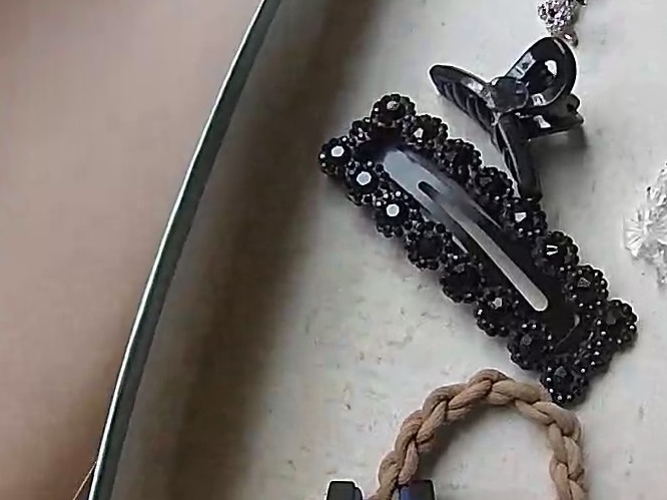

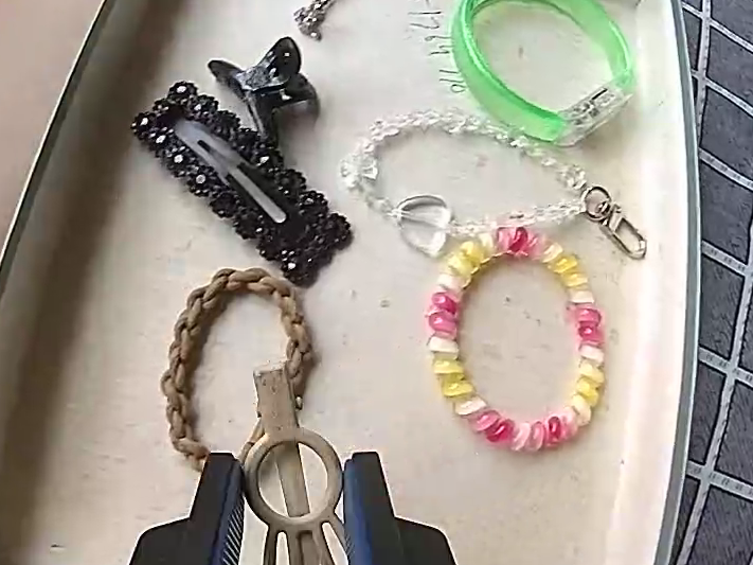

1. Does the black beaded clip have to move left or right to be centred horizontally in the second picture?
right
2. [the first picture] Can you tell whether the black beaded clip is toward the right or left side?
right
